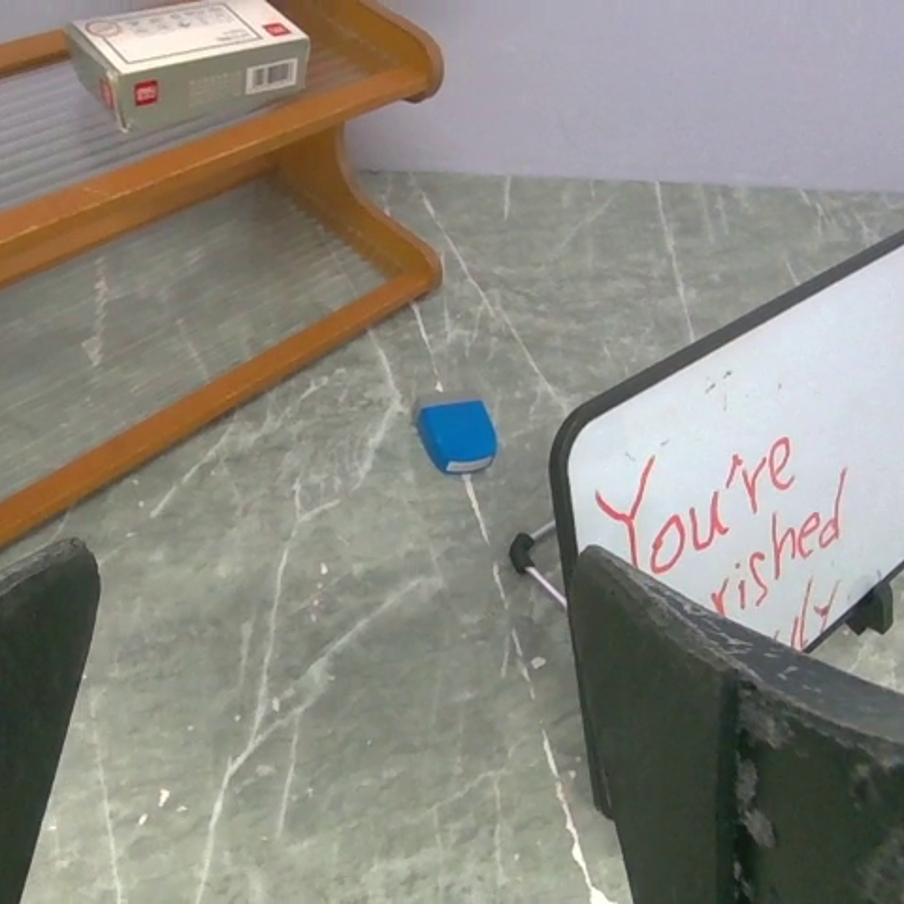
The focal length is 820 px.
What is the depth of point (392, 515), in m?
0.489
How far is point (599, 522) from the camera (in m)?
0.315
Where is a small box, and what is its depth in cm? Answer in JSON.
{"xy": [187, 55], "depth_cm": 40.7}
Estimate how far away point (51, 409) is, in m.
0.494
